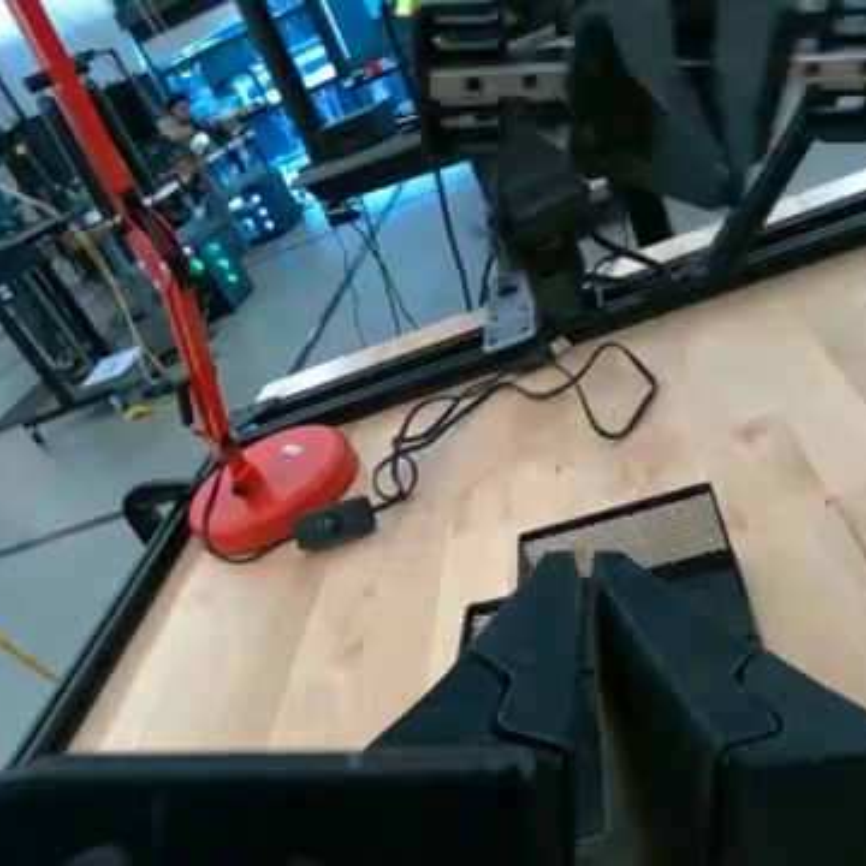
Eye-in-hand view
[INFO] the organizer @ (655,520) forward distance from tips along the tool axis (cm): 32
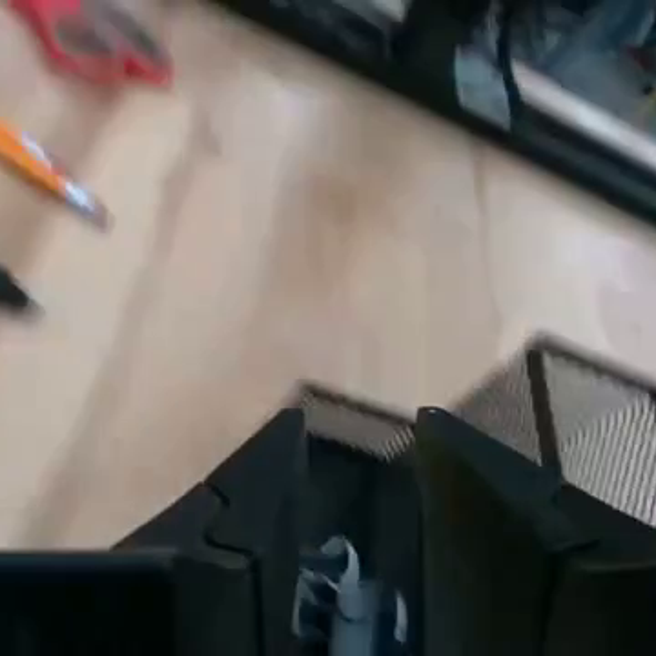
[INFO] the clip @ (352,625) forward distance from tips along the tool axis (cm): 4
